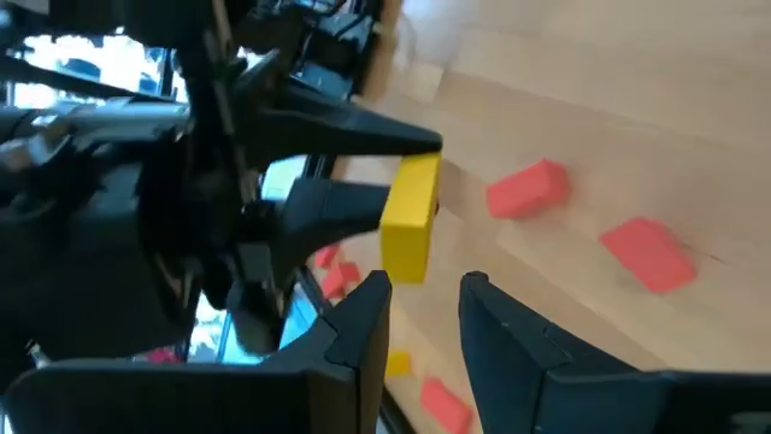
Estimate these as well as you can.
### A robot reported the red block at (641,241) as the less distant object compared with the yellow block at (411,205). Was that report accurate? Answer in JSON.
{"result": "no"}

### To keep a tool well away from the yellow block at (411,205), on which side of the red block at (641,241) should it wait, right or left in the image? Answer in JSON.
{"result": "right"}

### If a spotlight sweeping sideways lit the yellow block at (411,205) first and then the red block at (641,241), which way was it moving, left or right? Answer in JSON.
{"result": "right"}

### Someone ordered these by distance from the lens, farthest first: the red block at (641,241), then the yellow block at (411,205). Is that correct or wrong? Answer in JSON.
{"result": "correct"}

